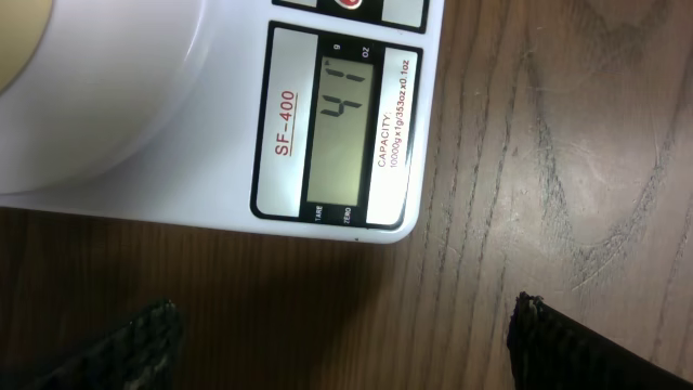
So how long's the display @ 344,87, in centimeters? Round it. 5 cm
